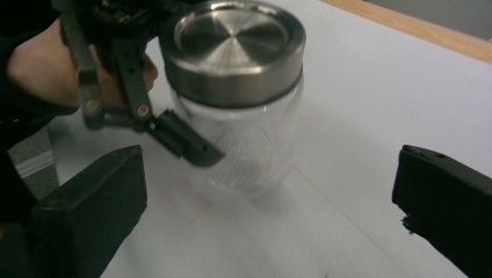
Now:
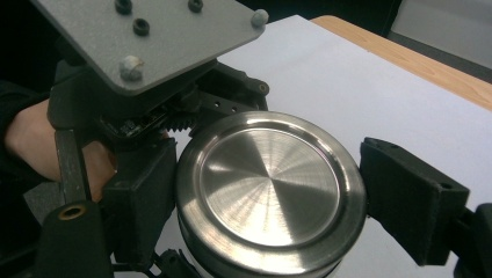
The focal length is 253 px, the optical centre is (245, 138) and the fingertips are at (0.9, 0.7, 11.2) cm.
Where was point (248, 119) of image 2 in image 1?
[211, 5]
